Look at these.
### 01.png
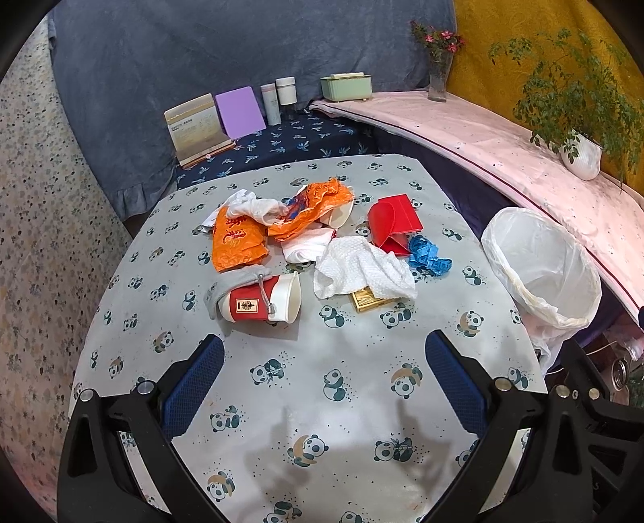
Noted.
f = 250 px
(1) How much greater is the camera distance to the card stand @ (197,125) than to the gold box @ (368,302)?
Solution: approximately 0.510 m
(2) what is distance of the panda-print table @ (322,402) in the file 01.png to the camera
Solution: approximately 0.209 m
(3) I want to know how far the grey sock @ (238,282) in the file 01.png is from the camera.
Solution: approximately 0.257 m
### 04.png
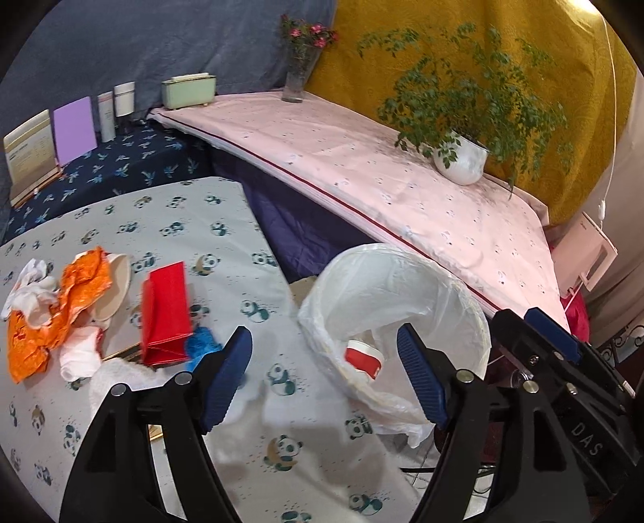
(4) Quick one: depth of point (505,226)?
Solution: approximately 0.516 m
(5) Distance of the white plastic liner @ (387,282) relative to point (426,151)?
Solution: approximately 0.424 m
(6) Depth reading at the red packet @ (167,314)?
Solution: approximately 0.183 m
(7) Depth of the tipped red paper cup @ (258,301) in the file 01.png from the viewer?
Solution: approximately 0.239 m
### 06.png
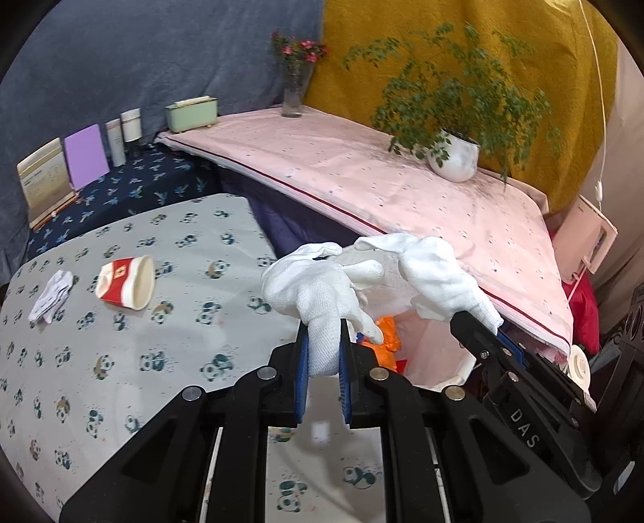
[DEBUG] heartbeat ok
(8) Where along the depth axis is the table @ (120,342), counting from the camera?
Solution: approximately 0.220 m
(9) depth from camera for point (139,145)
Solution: approximately 0.725 m
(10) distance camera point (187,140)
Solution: approximately 0.652 m
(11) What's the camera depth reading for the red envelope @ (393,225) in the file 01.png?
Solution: approximately 0.298 m
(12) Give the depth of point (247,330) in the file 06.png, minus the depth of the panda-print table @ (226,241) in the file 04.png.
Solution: -0.047 m
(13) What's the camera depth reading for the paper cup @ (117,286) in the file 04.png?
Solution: approximately 0.220 m
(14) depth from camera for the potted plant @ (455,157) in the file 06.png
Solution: approximately 0.579 m
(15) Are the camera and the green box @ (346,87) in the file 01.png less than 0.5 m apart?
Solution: no
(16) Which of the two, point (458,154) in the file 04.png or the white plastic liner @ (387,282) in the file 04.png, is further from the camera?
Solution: point (458,154) in the file 04.png
